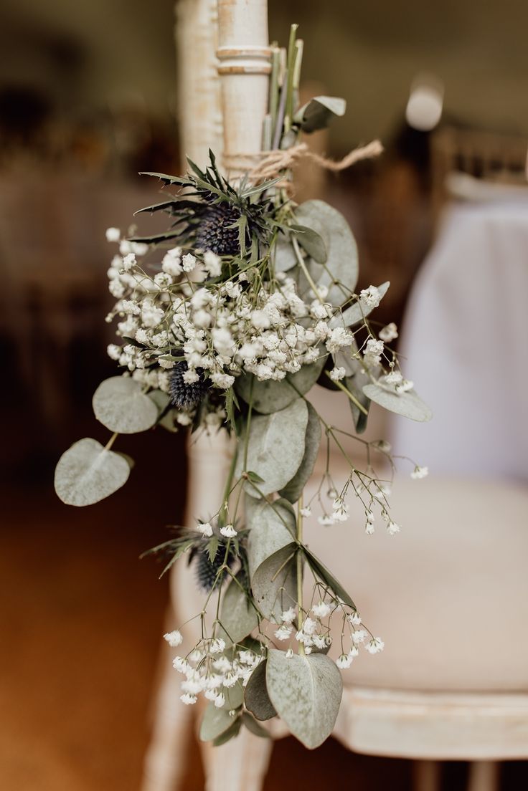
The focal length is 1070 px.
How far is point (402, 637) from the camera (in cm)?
73.0
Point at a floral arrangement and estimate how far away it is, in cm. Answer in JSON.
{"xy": [255, 383], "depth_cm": 63.4}
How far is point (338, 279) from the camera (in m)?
0.65
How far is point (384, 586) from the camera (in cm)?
78.4
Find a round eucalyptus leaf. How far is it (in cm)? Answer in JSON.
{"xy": [335, 250], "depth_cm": 66.2}
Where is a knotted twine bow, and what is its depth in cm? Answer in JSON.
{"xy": [293, 157], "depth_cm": 65.6}
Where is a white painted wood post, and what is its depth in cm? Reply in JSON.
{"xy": [241, 138], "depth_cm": 66.5}
